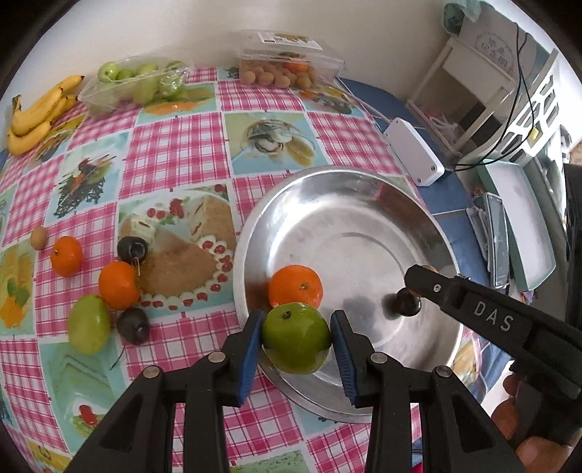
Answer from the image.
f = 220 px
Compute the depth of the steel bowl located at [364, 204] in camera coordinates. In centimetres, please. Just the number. 23.5
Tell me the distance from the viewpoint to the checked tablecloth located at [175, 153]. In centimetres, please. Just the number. 20.6
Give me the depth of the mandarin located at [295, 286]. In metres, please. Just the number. 0.153
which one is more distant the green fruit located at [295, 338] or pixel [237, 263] pixel [237, 263]
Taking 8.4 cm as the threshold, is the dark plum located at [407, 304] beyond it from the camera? yes
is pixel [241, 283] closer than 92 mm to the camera no
